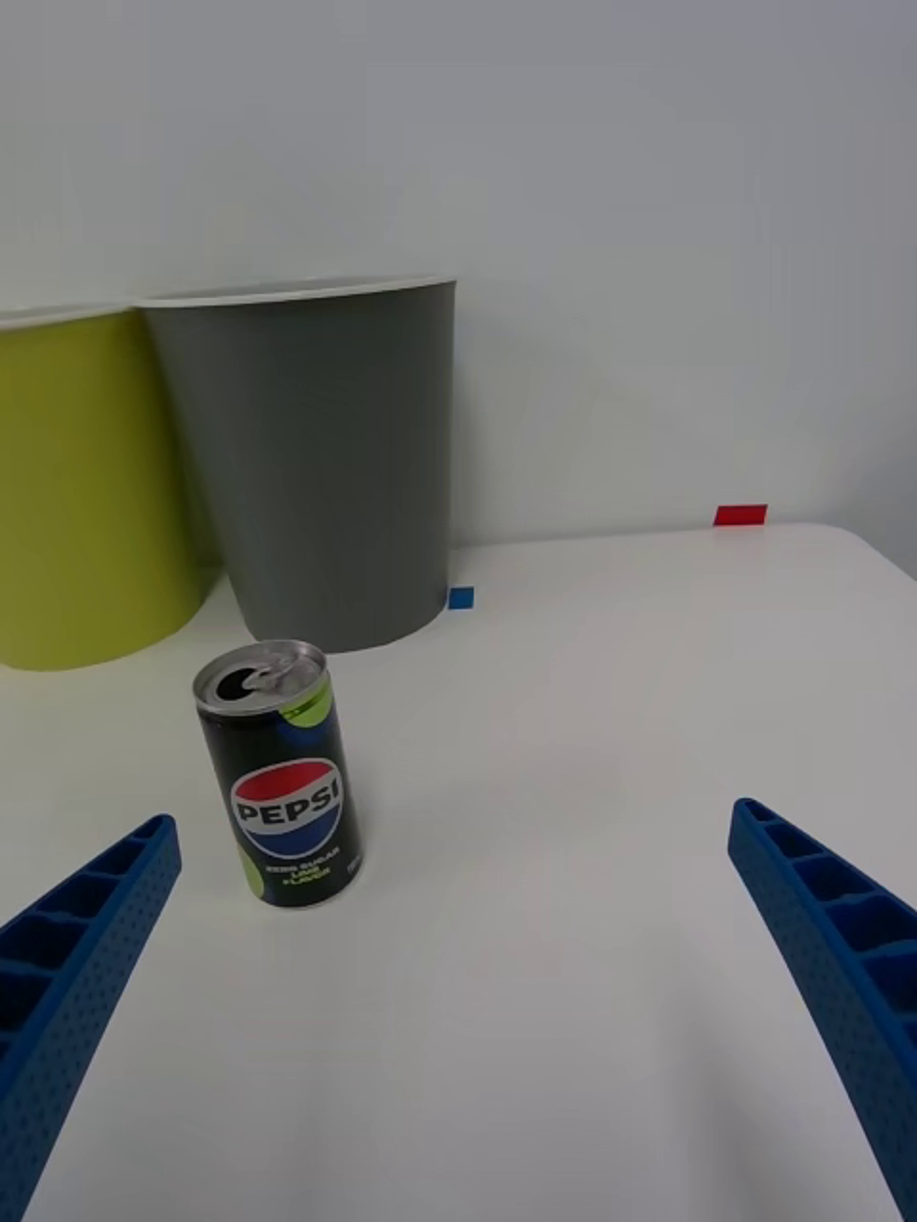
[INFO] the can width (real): 4.8 cm
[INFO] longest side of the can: 11.1 cm
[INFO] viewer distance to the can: 27.5 cm
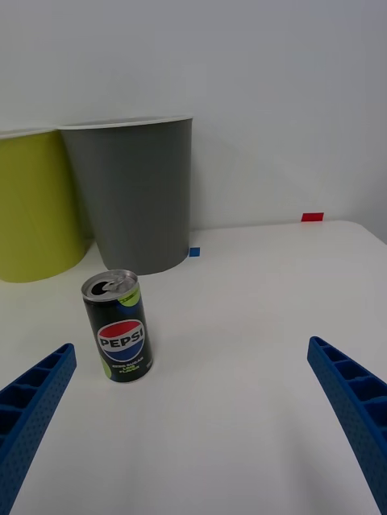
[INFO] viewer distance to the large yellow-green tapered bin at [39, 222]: 49.2 cm
